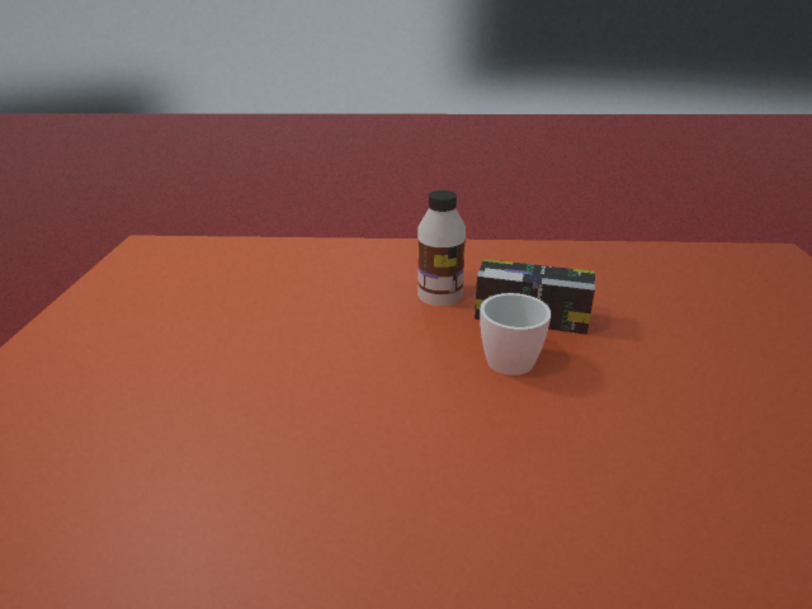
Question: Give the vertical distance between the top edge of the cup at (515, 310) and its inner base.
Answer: 55 millimetres

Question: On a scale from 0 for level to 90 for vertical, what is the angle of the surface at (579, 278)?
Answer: 0 deg

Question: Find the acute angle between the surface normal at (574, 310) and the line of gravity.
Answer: 90 deg

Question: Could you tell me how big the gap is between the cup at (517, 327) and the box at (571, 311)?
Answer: 34 millimetres

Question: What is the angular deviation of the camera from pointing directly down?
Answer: 59 deg

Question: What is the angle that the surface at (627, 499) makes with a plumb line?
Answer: 90 deg

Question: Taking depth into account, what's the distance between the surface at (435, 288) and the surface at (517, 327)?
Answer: 155 millimetres

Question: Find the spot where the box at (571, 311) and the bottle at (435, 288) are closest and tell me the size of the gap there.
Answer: 22 millimetres

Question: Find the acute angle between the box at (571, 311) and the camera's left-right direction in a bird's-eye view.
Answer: 16 deg

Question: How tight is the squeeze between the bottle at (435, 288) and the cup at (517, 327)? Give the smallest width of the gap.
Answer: 87 millimetres

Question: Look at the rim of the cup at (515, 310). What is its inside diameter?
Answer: 57 millimetres

